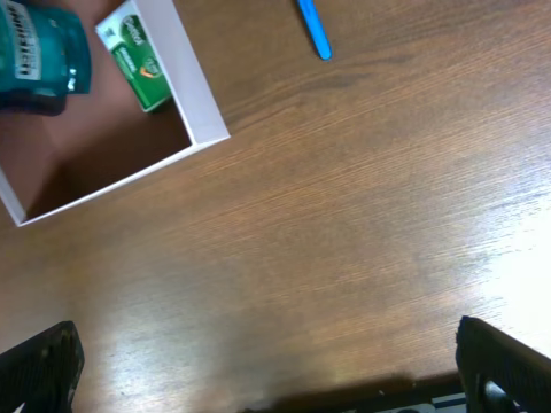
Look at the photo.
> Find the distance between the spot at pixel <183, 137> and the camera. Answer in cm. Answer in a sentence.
The depth of the spot at pixel <183, 137> is 36.9 centimetres.
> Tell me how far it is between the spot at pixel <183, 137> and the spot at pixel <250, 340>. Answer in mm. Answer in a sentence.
Between the spot at pixel <183, 137> and the spot at pixel <250, 340>, the distance is 237 millimetres.
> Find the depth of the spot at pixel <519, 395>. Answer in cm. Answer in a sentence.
The distance from the camera to the spot at pixel <519, 395> is 7.4 centimetres.
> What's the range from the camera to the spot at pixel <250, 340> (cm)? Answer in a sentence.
The distance between the lens and the spot at pixel <250, 340> is 42.4 centimetres.
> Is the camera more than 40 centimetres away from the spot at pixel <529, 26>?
no
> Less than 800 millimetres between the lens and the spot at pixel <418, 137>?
yes
